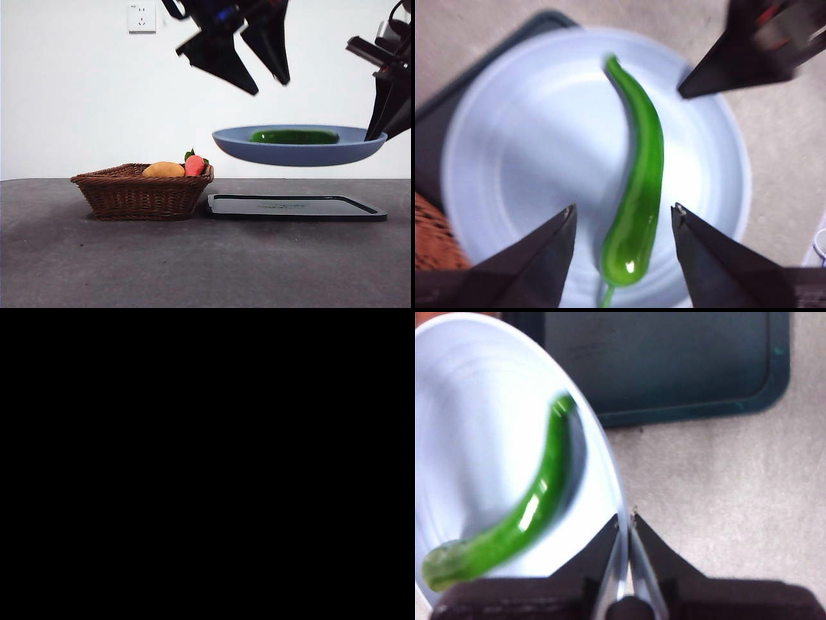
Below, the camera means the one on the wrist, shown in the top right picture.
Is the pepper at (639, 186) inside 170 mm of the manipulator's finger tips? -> Yes.
